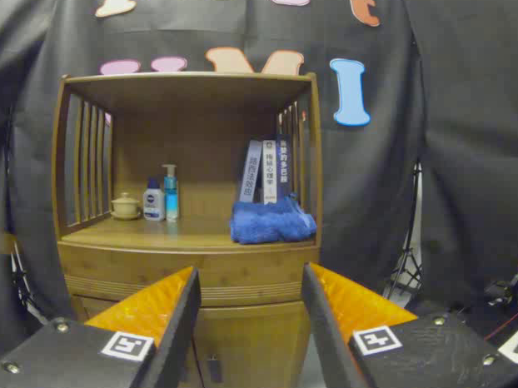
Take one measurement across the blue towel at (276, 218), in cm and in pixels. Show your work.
Real span ≈ 16.2 cm
Opposite edges: (231, 221), (312, 216)
Span in the image = √((312 - 231)² + (221 - 216)²) = 81 px
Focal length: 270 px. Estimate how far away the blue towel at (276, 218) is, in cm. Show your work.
Distance = focal length × real span / span in the image = 270 × 16.2 / 81 = 54.0 cm
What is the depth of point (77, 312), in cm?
43.5
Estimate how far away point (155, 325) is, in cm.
8.2
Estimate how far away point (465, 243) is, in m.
0.85
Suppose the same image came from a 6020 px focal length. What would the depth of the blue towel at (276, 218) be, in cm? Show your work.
Distance = focal length × real span / span in the image = 6020 × 16.2 / 81 = 1204.0 cm
